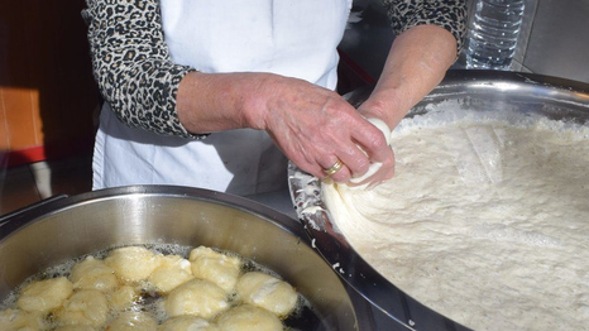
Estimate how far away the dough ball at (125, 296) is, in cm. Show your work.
Edge pixels: (108, 297), (142, 297)
Real span ≈ 5.0 cm
Span in pixels = 142 - 108 = 34 px
Focal length ≈ 710 px
Distance = focal length · real span / span in pixels = 710 · 5.0 / 34 = 104.4 cm
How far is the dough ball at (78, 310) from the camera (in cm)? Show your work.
Edge pixels: (55, 312), (109, 312)
Real span ≈ 7.7 cm
Span in pixels = 109 - 55 = 54 px
Distance = focal length · real span / span in pixels = 710 · 7.7 / 54 = 101.2 cm
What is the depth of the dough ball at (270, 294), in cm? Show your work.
Edge pixels: (237, 280), (297, 304)
Real span ≈ 9.5 cm
Span in pixels = √((297 - 237)² + (304 - 280)²) = 65 px
Distance = focal length · real span / span in pixels = 710 · 9.5 / 65 = 103.8 cm
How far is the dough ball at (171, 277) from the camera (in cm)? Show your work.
Edge pixels: (150, 285), (189, 261)
Real span ≈ 7.0 cm
Span in pixels = √((189 - 150)² + (285 - 261)²) = 46 px
Distance = focal length · real span / span in pixels = 710 · 7.0 / 46 = 108.0 cm
